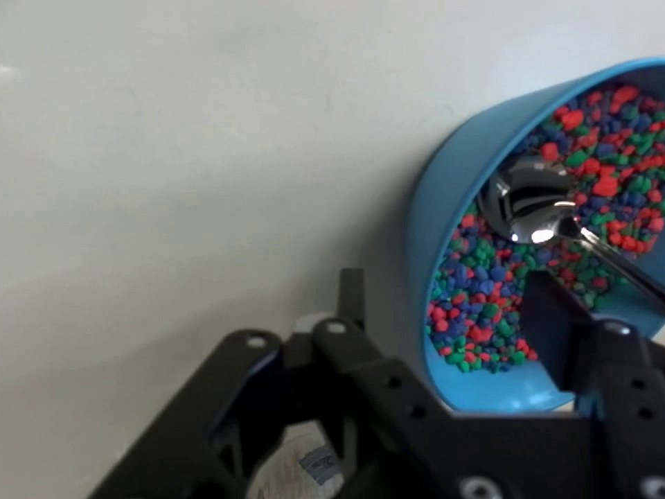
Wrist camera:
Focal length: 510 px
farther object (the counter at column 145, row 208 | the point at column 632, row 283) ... The point at column 632, row 283.
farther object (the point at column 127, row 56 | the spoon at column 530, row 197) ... The spoon at column 530, row 197.
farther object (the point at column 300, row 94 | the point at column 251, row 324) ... The point at column 251, row 324.
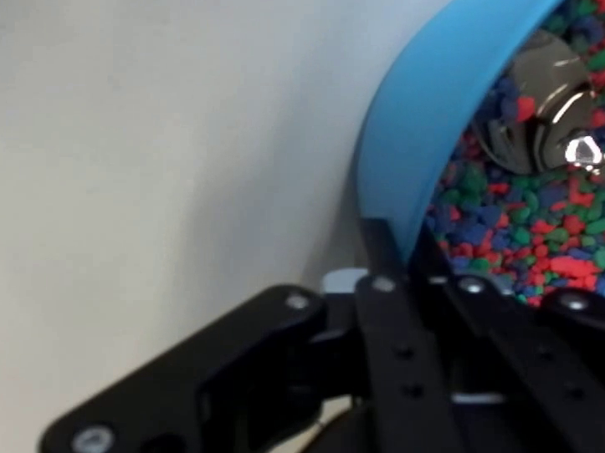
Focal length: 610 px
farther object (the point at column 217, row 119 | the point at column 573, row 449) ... The point at column 217, row 119.
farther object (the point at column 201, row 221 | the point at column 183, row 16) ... The point at column 201, row 221.
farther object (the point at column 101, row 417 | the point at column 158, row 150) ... The point at column 158, row 150.
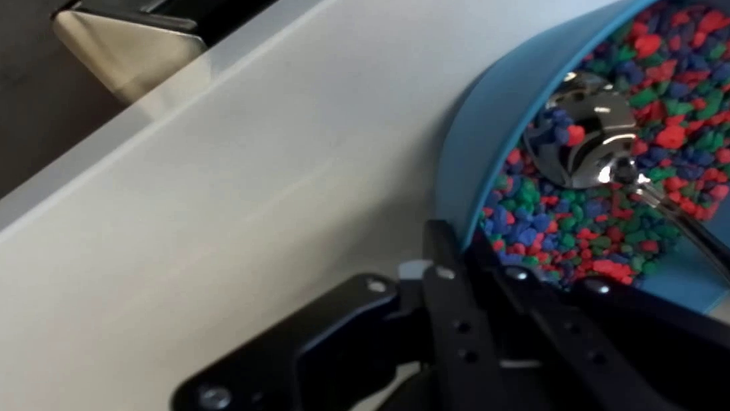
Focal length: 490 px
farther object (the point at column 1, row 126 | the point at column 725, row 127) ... The point at column 1, row 126.
